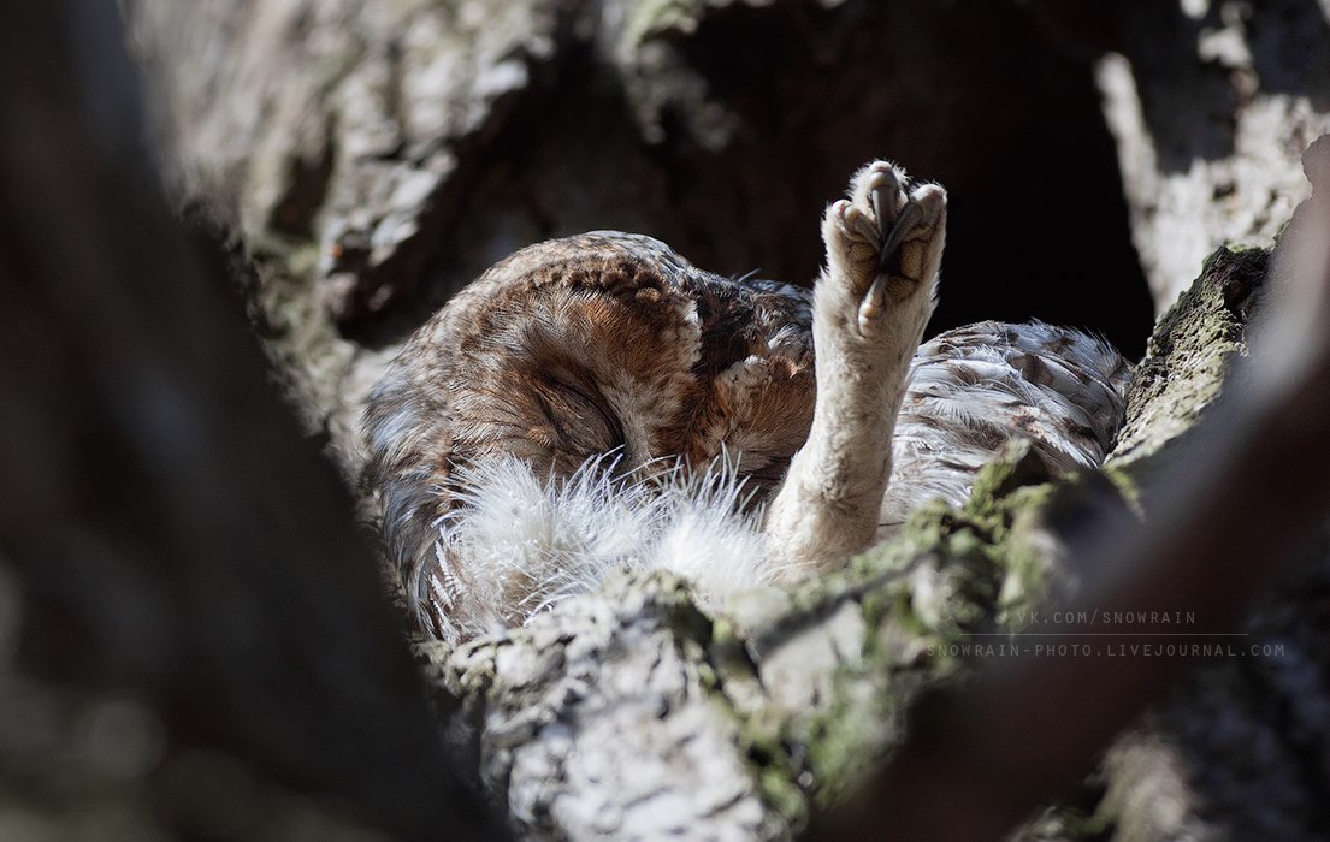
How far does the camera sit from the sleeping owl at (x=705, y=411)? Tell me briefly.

Looks like 497 mm.

